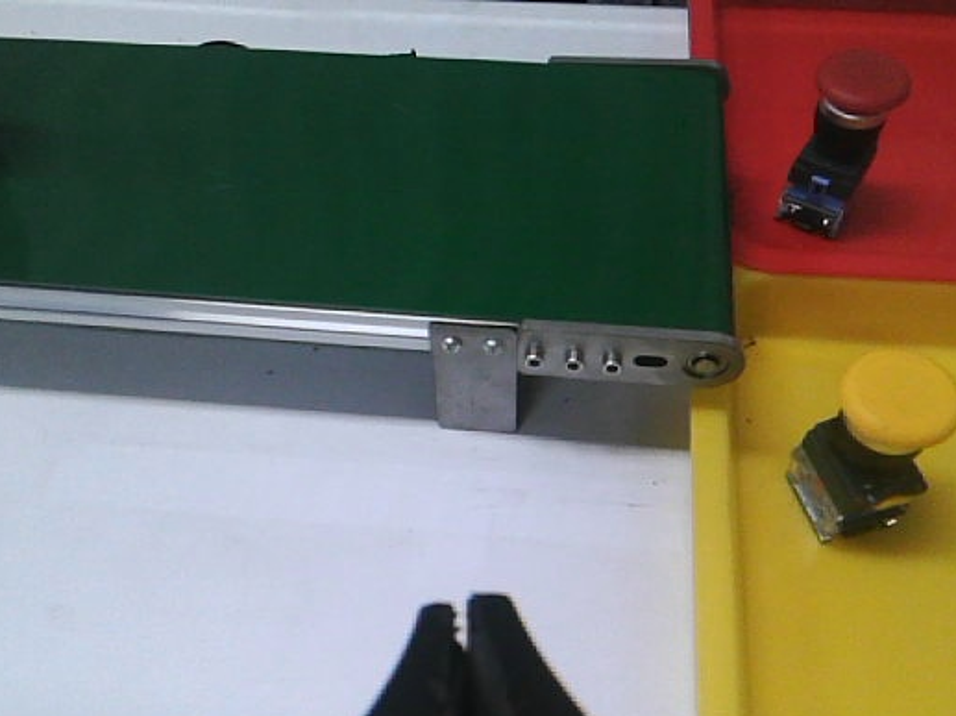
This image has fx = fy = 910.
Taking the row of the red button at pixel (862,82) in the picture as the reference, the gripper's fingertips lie below it.
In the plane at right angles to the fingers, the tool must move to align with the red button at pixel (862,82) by 6.4 in right and 2.7 in up.
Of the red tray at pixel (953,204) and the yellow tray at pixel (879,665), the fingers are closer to the yellow tray.
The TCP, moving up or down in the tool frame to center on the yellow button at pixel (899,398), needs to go 1.0 in down.
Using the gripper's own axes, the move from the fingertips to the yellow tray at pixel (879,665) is 5.7 in right, 4.9 in down and 7.0 in forward.
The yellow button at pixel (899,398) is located 9.1 in from the end effector's fingertips.
